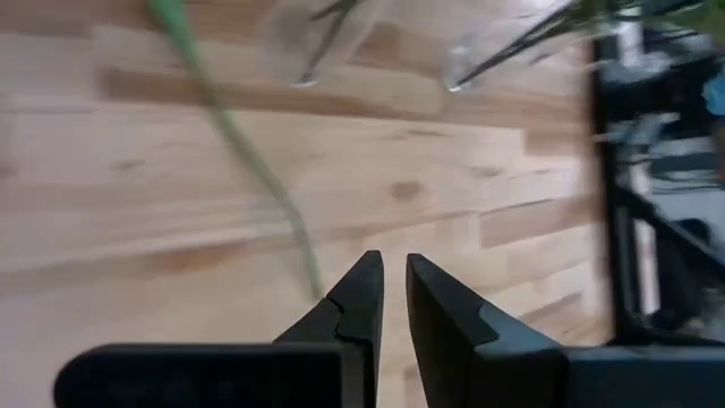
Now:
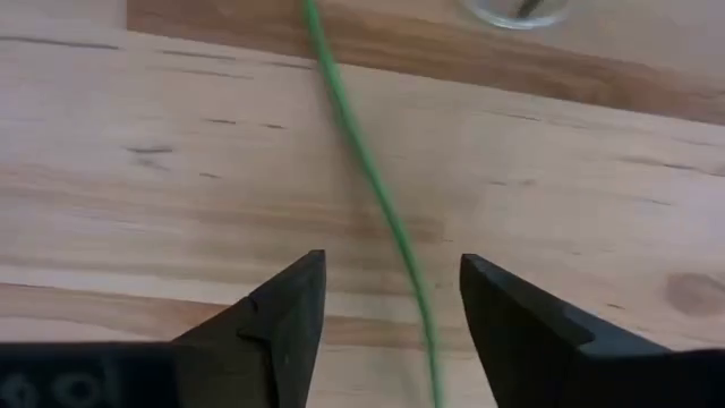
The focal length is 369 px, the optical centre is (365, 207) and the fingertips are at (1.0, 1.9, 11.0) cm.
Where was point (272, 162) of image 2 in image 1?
[197, 163]
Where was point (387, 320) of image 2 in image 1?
[276, 234]
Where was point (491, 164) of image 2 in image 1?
[306, 149]
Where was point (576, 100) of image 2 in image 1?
[336, 115]
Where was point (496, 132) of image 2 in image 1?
[305, 133]
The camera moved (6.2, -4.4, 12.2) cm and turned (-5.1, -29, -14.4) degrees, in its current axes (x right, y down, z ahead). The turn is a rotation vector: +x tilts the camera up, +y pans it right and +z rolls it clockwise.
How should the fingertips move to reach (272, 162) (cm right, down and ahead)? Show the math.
Same point in image 1: (197, 163)
Lens distortion: small
Corrected for the turn = (197, 163) rotated by (5.1, 29, 14.4) degrees = (410, 119)
Disparity in x = 410 - 272 = 138 px
Pixels from centre = 410 - 365 = 45 px
Depth = (focal length * move right - pixels from centre * move ahead) / disparity = (369 * 6.2 - 45 * 12.2) / 138 = (2287.8 - 549) / 138 = 1738.8 / 138 = 12.6 cm
Right of the camera = (x - centre x) * depth / focal length = (272 - 365) * 12.6 / 369 = -3.2 cm
Down from the camera = (y - centre y) * depth / focal length = (162 - 207) * 12.6 / 369 = -1.5 cm
Offset = (right, down, depth) - fingertips = (-3.2, -1.5, 12.6) - (1.0, 1.9, 11.0) = (-4.2, -3.4, 1.6) cm
Between the fingers? no
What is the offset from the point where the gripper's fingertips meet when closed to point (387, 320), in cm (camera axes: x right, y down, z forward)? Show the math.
Same point in image 1: (276, 234)
Lens distortion: small
Corrected for the turn = (276, 234) rotated by (5.1, 29, 14.4) degrees = (465, 202)
Disparity in y = 202 - 320 = -118 px
Pixels from centre = 202 - 207 = -5 px
Depth = (focal length * move down - pixels from centre * move ahead) / disparity = (369 * (-4.4) - (-5) * 12.2) / (-118) = (-1623.6 - (-61)) / (-118) = -1562.6 / (-118) = 13.2 cm
Right of the camera = (x - centre x) * depth / focal length = (387 - 365) * 13.2 / 369 = 0.8 cm
Down from the camera = (y - centre y) * depth / focal length = (320 - 207) * 13.2 / 369 = 4.0 cm
Offset = (right, down, depth) - fingertips = (0.8, 4.0, 13.2) - (1.0, 1.9, 11.0) = (-0.2, 2.1, 2.2) cm
Between the fingers? no
